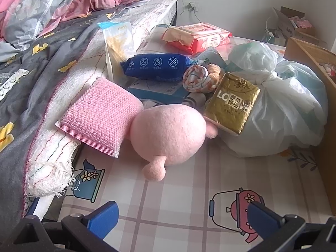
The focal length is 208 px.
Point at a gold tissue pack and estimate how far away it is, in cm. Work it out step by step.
Pixel: (232, 102)
Edges: (213, 94), (250, 112)
Size in the image = √((250 - 213)² + (112 - 94)²) = 41 px
Real size ≈ 5.5 cm
Distance = focal length · real size / size in the image = 208 · 5.5 / 41 = 27.9 cm
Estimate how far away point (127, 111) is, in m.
0.273
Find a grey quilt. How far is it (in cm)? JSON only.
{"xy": [14, 98], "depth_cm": 30.8}
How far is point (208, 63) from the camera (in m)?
0.392
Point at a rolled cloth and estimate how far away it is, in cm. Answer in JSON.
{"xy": [197, 77], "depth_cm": 29.6}
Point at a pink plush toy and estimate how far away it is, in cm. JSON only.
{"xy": [169, 138], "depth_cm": 23.6}
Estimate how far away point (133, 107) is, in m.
0.282
